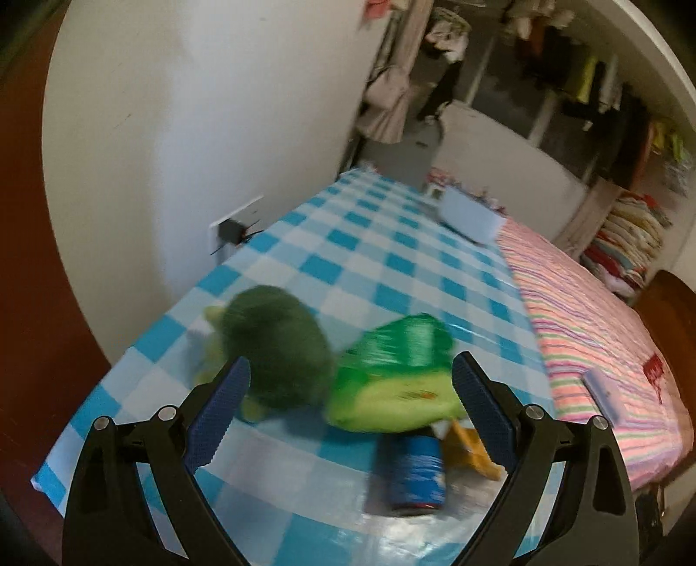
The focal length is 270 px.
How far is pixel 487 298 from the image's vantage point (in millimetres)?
496

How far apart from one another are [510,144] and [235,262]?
2.769 meters

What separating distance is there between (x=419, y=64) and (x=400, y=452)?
7.270 ft

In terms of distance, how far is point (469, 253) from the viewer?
643mm

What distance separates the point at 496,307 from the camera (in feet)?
1.572

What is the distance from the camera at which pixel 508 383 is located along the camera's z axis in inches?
12.73

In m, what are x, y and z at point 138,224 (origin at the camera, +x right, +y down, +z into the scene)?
(-0.366, -0.106, 0.350)

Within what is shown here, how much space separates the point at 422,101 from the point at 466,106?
0.777 metres

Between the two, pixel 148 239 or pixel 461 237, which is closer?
pixel 148 239

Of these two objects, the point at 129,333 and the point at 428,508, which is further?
the point at 129,333

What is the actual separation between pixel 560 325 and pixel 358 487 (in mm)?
632

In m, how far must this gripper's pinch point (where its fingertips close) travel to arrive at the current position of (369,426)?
0.082

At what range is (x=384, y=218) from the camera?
63.0 cm

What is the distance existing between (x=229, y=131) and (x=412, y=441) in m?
0.629

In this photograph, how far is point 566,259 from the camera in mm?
1145

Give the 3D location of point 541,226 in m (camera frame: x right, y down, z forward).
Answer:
(2.104, -0.651, 2.323)

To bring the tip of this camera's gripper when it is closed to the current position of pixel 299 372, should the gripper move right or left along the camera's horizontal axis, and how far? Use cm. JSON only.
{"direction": "left", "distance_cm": 3.2}

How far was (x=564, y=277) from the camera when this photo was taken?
83.8 cm

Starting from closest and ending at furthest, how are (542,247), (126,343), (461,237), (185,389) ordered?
1. (185,389)
2. (126,343)
3. (461,237)
4. (542,247)

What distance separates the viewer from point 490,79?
5.593ft

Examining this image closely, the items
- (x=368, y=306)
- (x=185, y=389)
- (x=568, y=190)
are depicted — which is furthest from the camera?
(x=568, y=190)

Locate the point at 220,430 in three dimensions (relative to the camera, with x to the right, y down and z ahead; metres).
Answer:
(-0.045, 0.051, 0.076)

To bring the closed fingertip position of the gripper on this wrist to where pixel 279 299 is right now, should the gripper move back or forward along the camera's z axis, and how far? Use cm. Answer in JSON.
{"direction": "forward", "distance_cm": 4.9}

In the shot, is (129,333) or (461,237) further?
(461,237)

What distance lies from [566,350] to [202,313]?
68.0 centimetres

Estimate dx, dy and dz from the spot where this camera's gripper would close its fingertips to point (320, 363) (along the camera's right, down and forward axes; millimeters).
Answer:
(-20, 19, 48)

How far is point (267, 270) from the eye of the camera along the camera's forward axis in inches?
14.03
